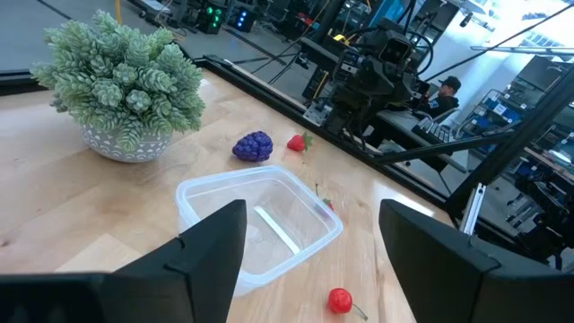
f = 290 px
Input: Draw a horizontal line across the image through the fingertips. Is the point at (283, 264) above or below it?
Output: Below.
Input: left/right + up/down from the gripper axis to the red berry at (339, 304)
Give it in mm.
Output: 40 mm right, then 179 mm down.
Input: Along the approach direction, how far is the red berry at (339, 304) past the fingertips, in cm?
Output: Approx. 13.1 cm.
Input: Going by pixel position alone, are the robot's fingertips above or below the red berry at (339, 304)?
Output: Above.
